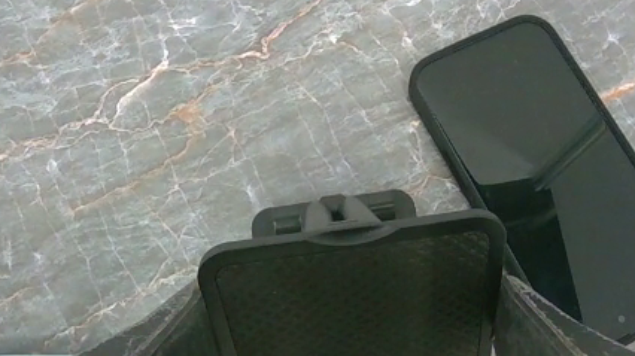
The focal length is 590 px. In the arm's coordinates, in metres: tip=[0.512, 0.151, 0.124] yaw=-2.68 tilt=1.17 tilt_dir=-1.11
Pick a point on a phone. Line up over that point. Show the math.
Phone: at (528, 139)
Where the gripper would land: (360, 289)
Gap right in the image ~ 0.073 m
Gap up in the image ~ 0.080 m
Image right, in the arm's axes = (cos(yaw), sin(yaw)) = (cos(-2.68), sin(-2.68)) = (-0.895, -0.445)
Image up, in the arm's axes = (-sin(yaw), cos(yaw)) = (0.445, -0.895)
Move = gap right * image right + gap up * image up = 0.073 * (-0.895, -0.445) + 0.080 * (0.445, -0.895) = (-0.030, -0.104) m
New position = tip + move = (0.512, 0.151) + (-0.030, -0.104) = (0.482, 0.047) m
Distance to move = sqrt((-0.030)**2 + (-0.104)**2) = 0.108 m
Lined up already (within 0.02 m)? 0.108 >= 0.02, so no
